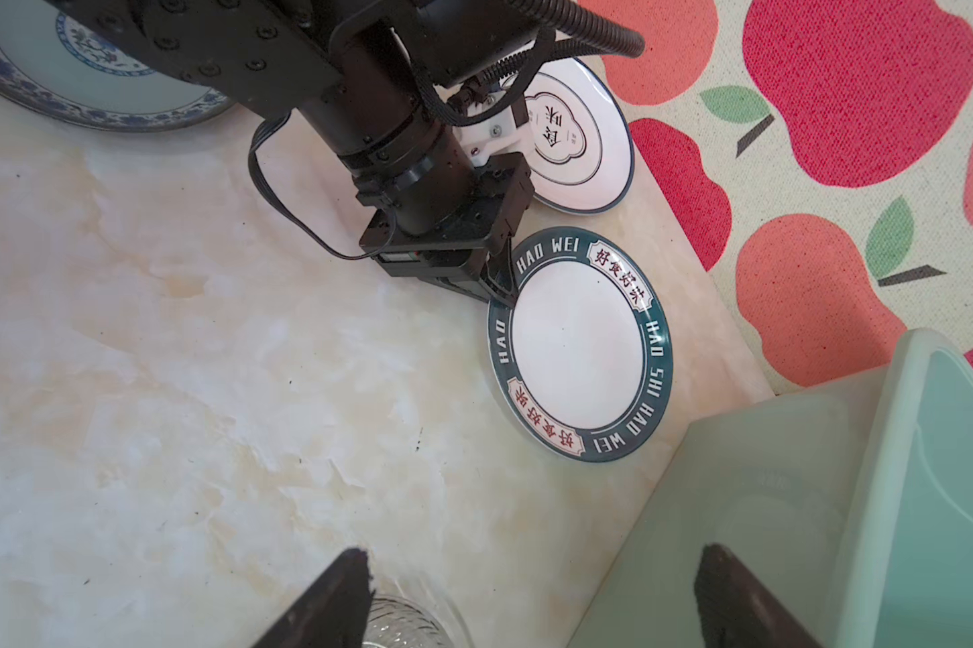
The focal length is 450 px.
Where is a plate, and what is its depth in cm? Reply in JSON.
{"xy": [579, 348], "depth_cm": 37.9}
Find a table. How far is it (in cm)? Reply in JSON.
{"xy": [162, 383], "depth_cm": 24.0}
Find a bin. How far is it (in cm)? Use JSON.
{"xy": [789, 487], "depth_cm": 25.6}
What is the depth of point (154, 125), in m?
0.264
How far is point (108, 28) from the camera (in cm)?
12.6
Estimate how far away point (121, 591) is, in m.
0.210
